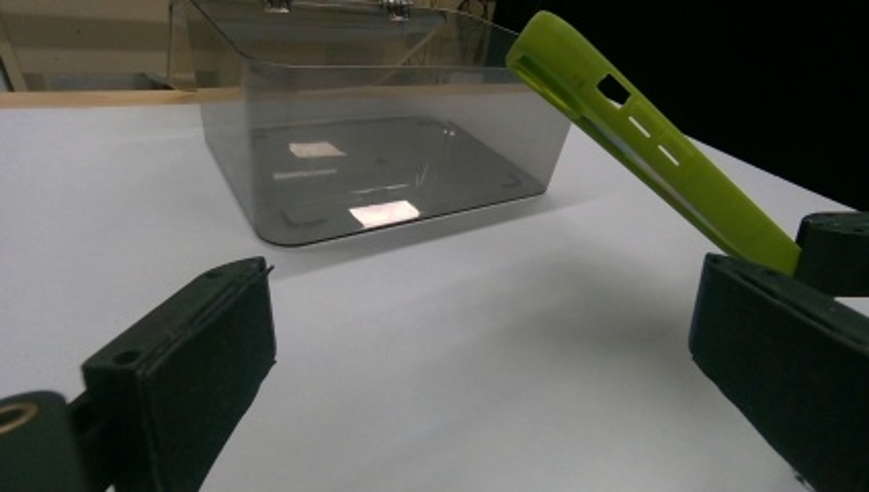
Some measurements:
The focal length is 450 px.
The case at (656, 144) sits 14.9 centimetres from the camera.
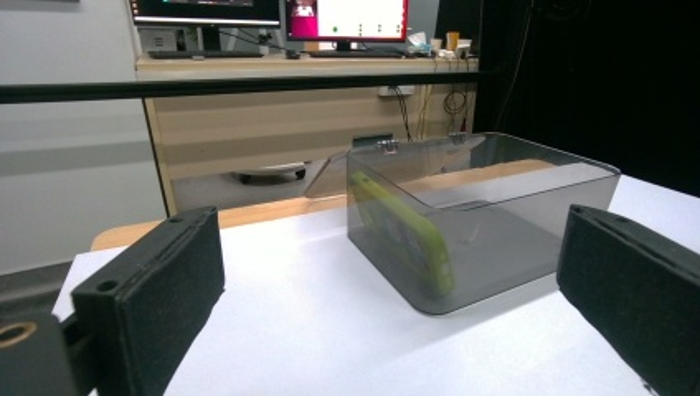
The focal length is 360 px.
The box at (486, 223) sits 27.2 centimetres from the camera.
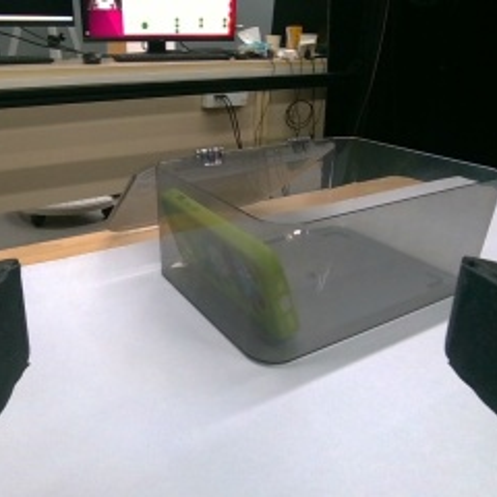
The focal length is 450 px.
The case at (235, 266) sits 28.0 centimetres from the camera.
